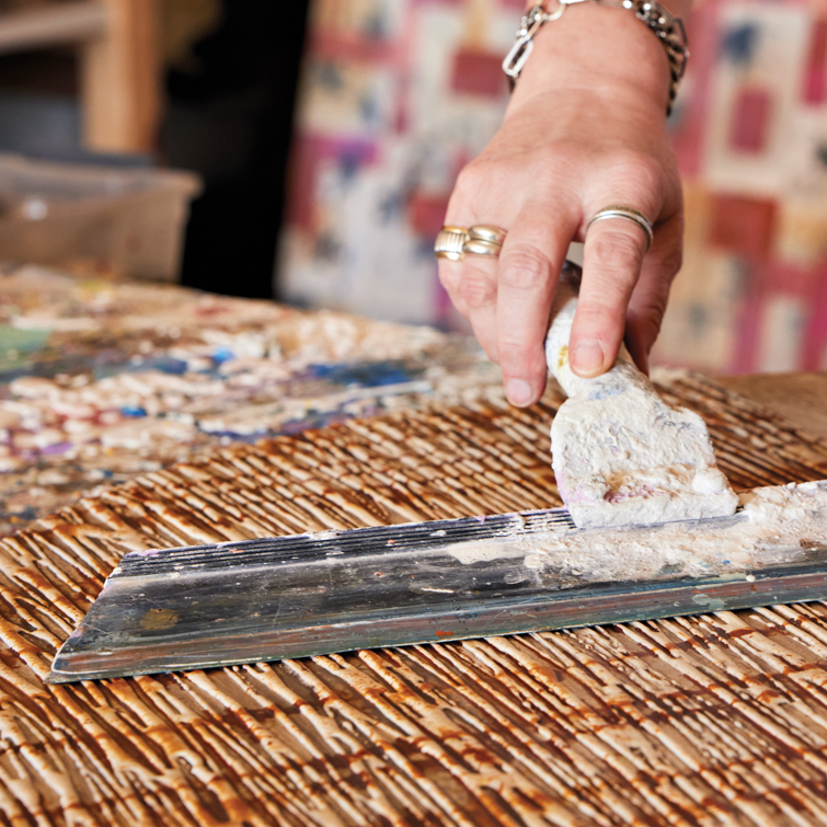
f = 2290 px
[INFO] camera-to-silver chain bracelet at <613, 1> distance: 0.973 metres.
